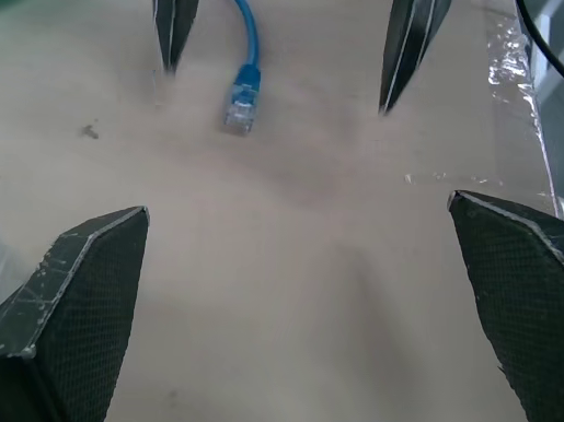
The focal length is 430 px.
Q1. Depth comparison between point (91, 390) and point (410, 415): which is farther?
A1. point (410, 415)

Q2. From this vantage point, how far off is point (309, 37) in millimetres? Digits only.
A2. 210

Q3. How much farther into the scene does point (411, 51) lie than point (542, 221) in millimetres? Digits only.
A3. 57

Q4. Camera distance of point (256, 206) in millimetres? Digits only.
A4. 142

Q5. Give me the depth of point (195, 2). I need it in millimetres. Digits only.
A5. 150

